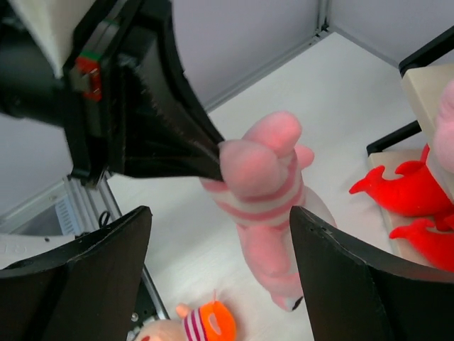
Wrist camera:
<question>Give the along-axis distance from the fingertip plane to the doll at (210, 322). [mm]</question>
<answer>Roughly 9 millimetres ahead of the tips.</answer>
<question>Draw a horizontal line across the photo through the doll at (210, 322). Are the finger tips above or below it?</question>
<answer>In the photo, the finger tips are above the doll at (210, 322).</answer>
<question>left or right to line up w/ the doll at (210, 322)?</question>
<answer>For the doll at (210, 322), it's left.</answer>
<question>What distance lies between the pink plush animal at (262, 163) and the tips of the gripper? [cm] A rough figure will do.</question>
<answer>The pink plush animal at (262, 163) is 4 centimetres away.</answer>
